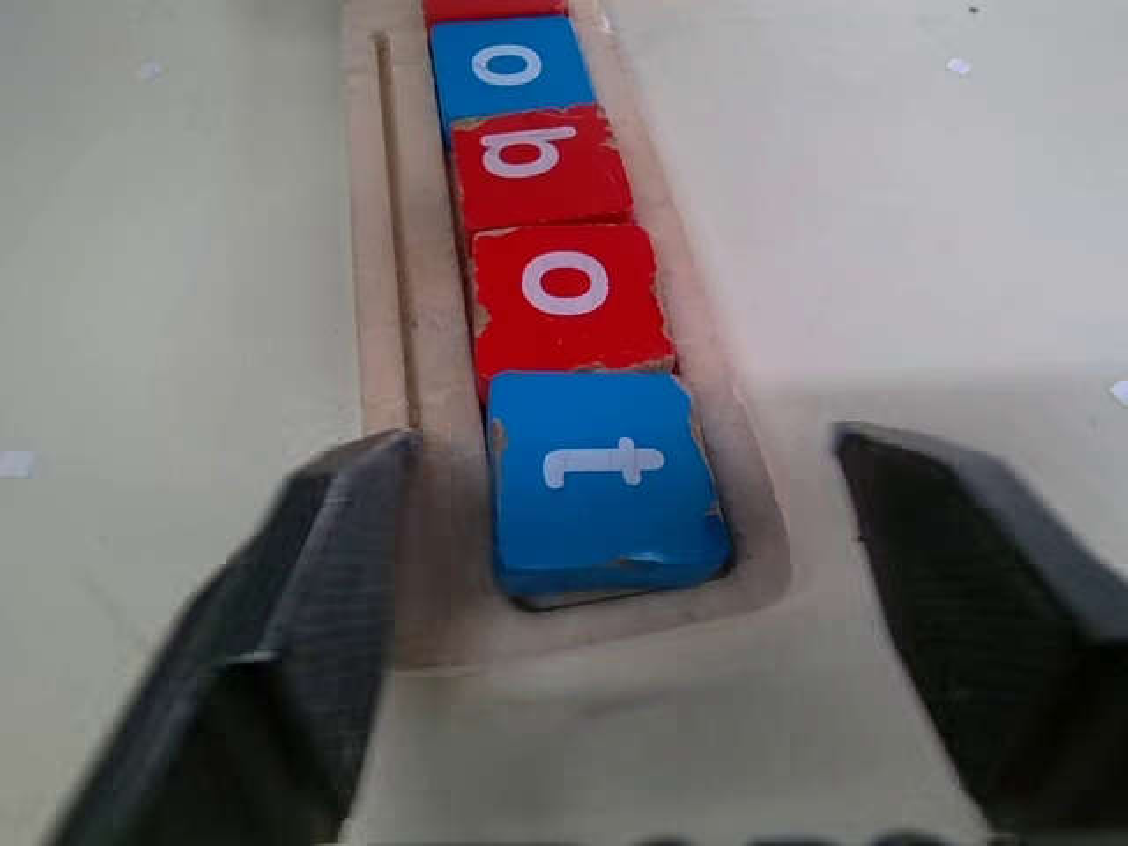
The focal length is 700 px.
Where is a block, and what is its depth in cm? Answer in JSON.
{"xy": [605, 494], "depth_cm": 9.3}
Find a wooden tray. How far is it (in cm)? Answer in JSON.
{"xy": [455, 626], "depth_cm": 9.4}
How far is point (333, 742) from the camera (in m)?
0.066
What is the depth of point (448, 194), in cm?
13.7
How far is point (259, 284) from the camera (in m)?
0.131
